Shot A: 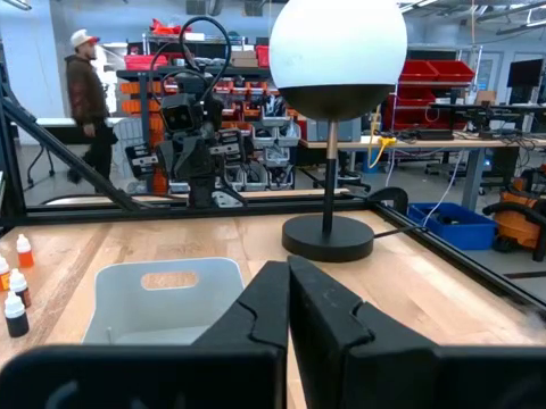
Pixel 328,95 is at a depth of 19.9 inches.
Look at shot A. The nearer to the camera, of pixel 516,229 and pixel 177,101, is pixel 177,101.
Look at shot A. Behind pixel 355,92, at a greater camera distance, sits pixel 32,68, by 152.1 inches.
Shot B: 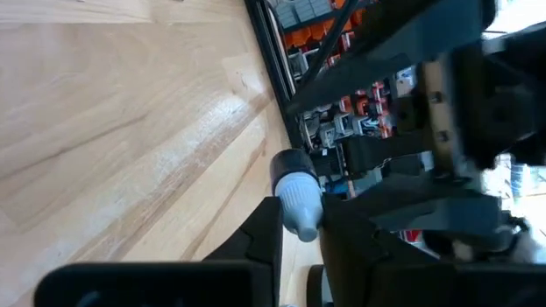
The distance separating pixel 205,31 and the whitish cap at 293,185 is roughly 11.7 inches.
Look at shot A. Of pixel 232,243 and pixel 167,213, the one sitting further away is pixel 167,213.
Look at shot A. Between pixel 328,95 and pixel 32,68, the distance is 203.1 inches.
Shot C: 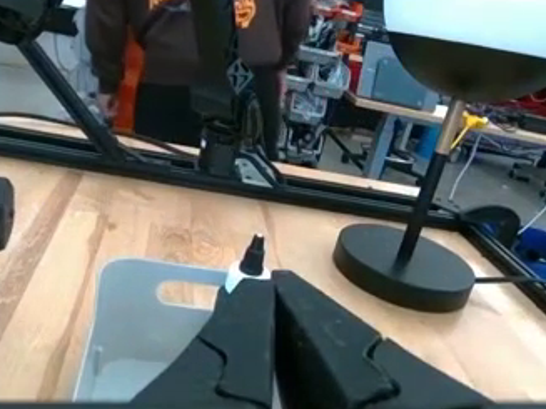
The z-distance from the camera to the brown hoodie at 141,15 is 39.1 inches.
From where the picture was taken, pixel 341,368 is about 2.7 inches away.
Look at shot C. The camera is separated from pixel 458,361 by 19.3 inches.
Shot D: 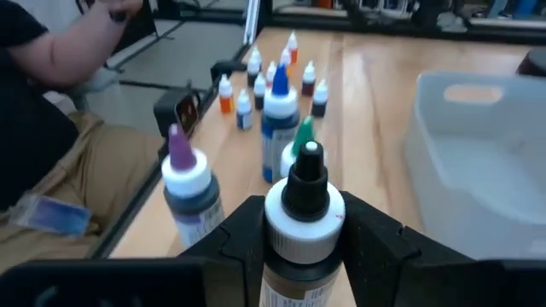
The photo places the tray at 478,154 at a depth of 12.4 inches.
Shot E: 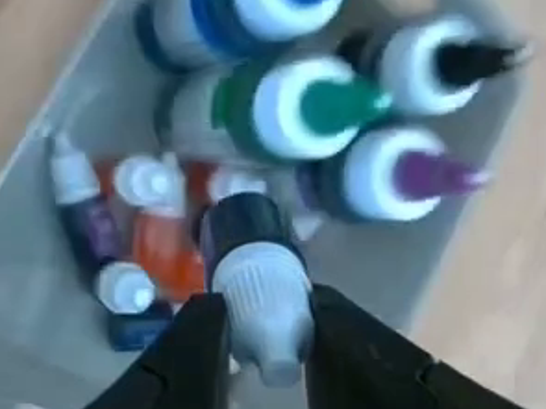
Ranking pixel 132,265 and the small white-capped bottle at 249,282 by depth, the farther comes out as pixel 132,265.
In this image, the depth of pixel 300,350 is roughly 3.6 inches.
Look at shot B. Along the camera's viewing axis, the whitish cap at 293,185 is 4.0 inches out.
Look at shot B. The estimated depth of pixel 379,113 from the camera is 80.2 inches.
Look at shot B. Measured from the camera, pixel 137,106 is 8.4 inches away.
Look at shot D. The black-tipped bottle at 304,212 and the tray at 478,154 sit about 12.7 inches from each other.
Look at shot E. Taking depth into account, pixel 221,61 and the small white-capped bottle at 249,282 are 4.4 inches apart.
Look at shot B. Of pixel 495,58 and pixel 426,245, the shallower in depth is pixel 495,58.
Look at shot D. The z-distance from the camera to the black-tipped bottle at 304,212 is 3.3 inches.
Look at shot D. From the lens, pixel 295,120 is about 9.3 inches away.
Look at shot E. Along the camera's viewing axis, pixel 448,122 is 8.5 inches out.
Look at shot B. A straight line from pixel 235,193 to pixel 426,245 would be 8.2 inches long.
